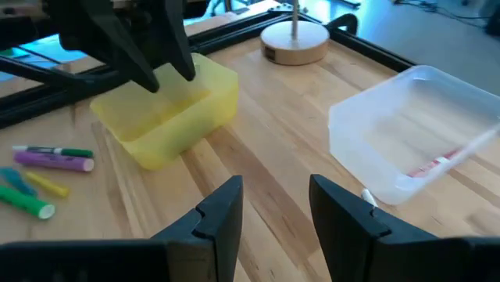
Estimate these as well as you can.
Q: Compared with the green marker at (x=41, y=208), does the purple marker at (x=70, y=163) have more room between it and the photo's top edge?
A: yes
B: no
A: B
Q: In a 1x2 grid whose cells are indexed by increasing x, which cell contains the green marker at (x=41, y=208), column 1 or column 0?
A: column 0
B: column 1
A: A
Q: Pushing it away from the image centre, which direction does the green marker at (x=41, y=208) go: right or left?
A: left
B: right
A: A
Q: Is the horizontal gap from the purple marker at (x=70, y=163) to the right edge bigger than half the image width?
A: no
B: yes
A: B
